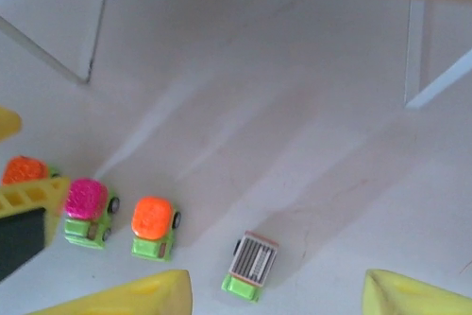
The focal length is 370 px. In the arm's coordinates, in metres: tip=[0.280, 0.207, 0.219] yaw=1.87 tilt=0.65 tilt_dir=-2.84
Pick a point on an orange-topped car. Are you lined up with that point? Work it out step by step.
Orange-topped car: at (156, 219)
Going straight down, the gripper lands at: (277, 247)
Error right in the picture ≈ -0.085 m
Error up in the picture ≈ 0.018 m
Picture right, in the arm's axes = (cos(yaw), sin(yaw)) = (cos(1.87), sin(1.87)) = (-0.295, 0.956)
Picture up, in the arm's axes = (-sin(yaw), cos(yaw)) = (-0.956, -0.295)
Move = error right * picture right + error up * picture up = -0.085 * (-0.295, 0.956) + 0.018 * (-0.956, -0.295) = (0.008, -0.087) m
Target = tip + move = (0.280, 0.207) + (0.008, -0.087) = (0.288, 0.120) m
Distance to move = sqrt(0.008^2 + (-0.087)^2) = 0.087 m
Lined up (within 0.02 m)? 0.087 >= 0.02, so no
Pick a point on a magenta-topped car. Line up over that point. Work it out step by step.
Magenta-topped car: at (91, 205)
Going straight down, the gripper lands at: (277, 247)
Error right in the picture ≈ -0.135 m
Error up in the picture ≈ 0.027 m
Picture right, in the arm's axes = (cos(yaw), sin(yaw)) = (cos(1.87), sin(1.87)) = (-0.295, 0.956)
Picture up, in the arm's axes = (-sin(yaw), cos(yaw)) = (-0.956, -0.295)
Move = error right * picture right + error up * picture up = -0.135 * (-0.295, 0.956) + 0.027 * (-0.956, -0.295) = (0.014, -0.137) m
Target = tip + move = (0.280, 0.207) + (0.014, -0.137) = (0.294, 0.070) m
Distance to move = sqrt(0.014^2 + (-0.137)^2) = 0.138 m
Lined up before moving (within 0.02 m)? 0.138 >= 0.02, so no
